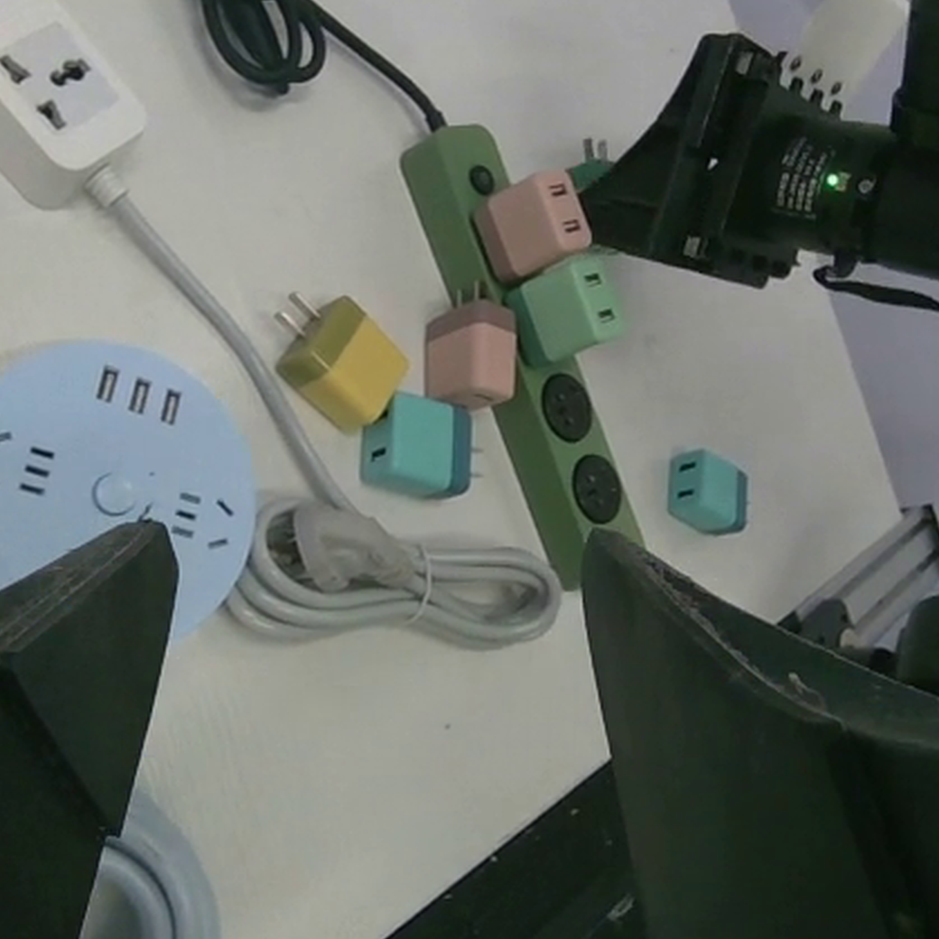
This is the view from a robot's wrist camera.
Prompt: If the arm adds an item to the right end of the row formed by the plug at pixel (341, 366) and the green cube at pixel (565, 310), which one does it go next to, the plug at pixel (341, 366) or the green cube at pixel (565, 310)?
Response: the green cube

Prompt: If a cover slid in from the right edge of the image, would the green power strip at pixel (552, 429) be hidden after or before the plug at pixel (341, 366)?
Response: before

